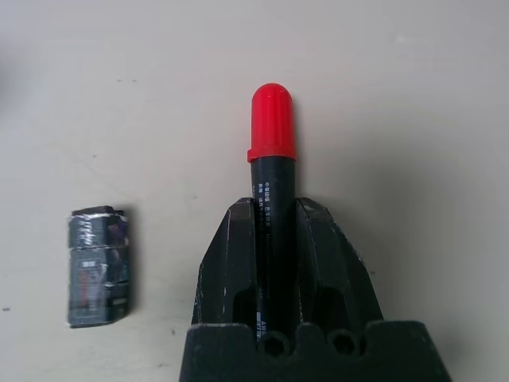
What's the camera's distance to the metal clip? No need to be exact.
Answer: 11 centimetres
What's the as-the-crow-flies distance from the metal clip to the black marker? No need to be exact.
Answer: 7 centimetres
Give an estimate of the overall length of the metal clip. No need to be exact.
Answer: 4 centimetres
